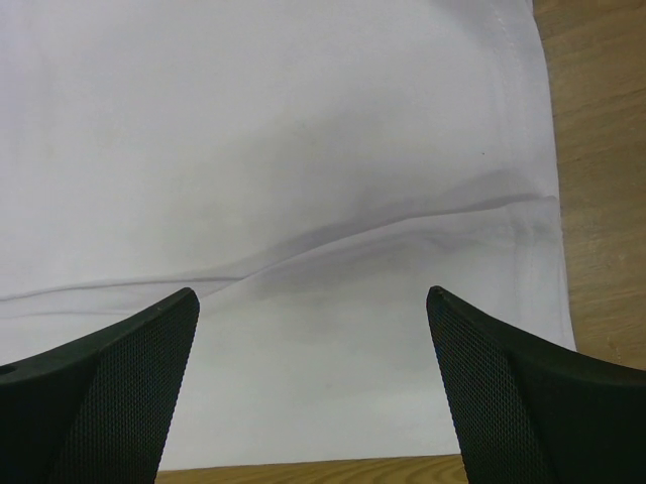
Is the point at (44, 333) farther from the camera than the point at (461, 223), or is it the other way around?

The point at (44, 333).

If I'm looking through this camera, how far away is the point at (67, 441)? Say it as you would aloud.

Seven centimetres.

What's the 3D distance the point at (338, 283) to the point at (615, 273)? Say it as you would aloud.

Twelve centimetres.

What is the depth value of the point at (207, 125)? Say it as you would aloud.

Nineteen centimetres.

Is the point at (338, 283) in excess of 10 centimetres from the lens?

Yes.

